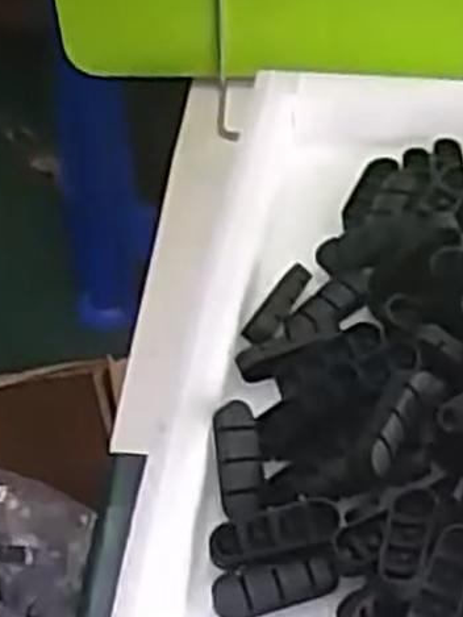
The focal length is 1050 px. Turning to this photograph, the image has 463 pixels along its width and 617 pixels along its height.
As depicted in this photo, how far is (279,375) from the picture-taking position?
0.442 metres

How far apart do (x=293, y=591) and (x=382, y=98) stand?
27.6cm

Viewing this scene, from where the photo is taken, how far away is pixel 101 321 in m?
1.592

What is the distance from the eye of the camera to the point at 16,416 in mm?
1122

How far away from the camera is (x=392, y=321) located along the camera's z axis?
1.467 feet

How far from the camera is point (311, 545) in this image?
1.256 feet

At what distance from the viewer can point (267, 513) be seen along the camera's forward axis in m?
0.386

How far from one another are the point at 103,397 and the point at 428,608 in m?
0.784

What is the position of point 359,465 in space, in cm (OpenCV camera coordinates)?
(4.9, 5.9, 39.3)

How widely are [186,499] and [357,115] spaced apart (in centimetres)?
25.3

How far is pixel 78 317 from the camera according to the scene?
161.2 cm

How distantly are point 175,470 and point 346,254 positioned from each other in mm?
147

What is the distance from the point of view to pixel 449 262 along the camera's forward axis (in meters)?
0.461

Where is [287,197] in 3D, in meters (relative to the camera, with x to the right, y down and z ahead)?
(0.028, -0.053, 0.530)

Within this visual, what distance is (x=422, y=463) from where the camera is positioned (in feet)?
1.315

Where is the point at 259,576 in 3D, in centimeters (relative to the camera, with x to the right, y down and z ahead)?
(1.1, 10.0, 38.2)
